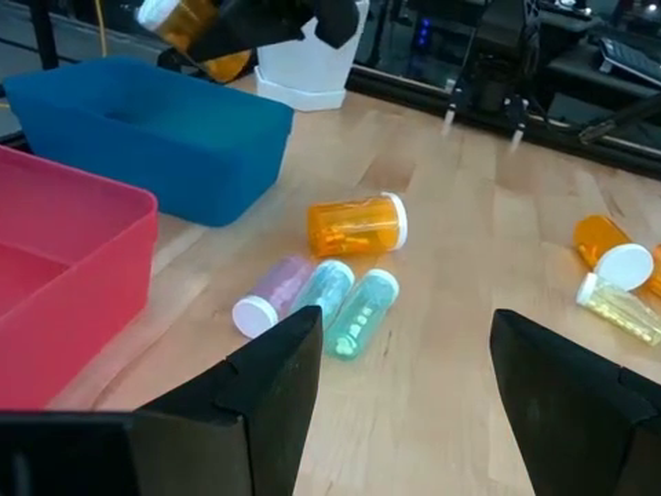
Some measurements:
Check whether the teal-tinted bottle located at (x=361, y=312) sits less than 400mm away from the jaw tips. Yes
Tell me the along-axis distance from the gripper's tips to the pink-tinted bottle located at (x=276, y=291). Approximately 15.0cm
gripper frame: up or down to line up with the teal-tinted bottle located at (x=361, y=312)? Down
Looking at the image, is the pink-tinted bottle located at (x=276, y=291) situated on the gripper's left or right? Left
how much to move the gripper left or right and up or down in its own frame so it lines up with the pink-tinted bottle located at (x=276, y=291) Left 6.6cm / down 5.9cm
